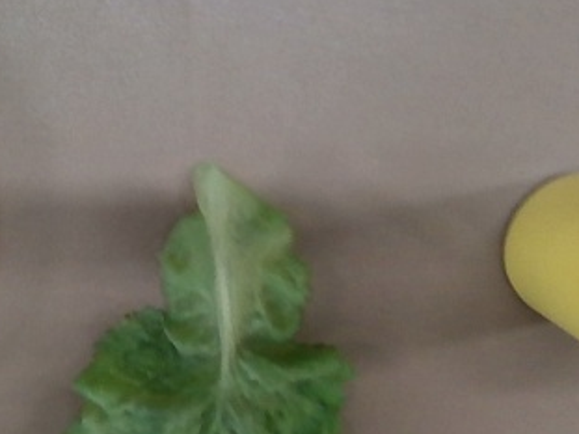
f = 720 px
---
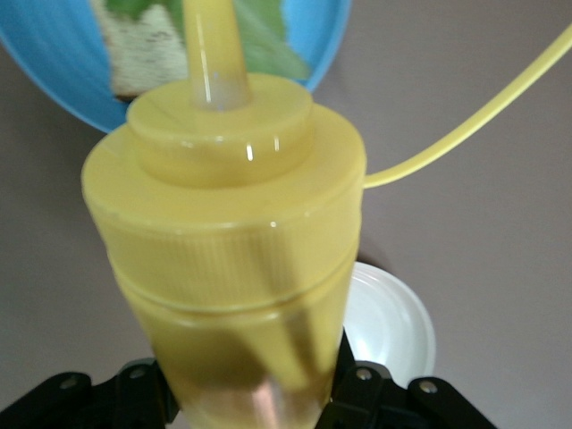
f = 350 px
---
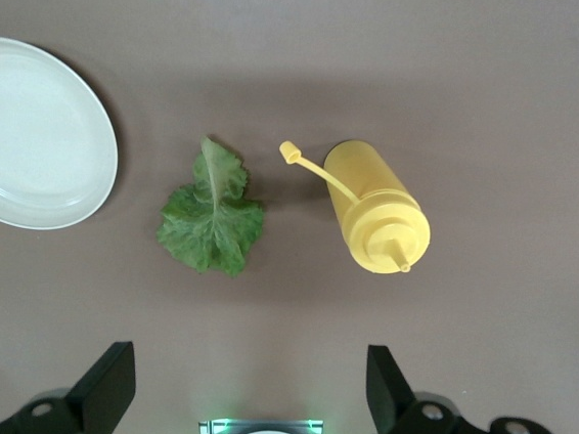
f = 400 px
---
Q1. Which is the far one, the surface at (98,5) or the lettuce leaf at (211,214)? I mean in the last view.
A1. lettuce leaf at (211,214)

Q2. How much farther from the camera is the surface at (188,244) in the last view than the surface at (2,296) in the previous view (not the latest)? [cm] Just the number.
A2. 21.9

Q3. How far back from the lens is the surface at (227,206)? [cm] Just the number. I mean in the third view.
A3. 43.6

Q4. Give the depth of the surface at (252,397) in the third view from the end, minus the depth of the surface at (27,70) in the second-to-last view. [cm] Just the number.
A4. 10.8

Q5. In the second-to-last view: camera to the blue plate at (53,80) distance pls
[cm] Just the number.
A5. 19.5

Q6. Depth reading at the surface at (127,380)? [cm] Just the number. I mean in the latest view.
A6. 14.3

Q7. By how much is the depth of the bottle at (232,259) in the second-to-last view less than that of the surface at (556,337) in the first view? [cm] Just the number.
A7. 26.0

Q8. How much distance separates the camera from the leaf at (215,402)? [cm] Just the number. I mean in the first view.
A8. 29.2

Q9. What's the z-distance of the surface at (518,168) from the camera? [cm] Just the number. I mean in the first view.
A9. 31.0

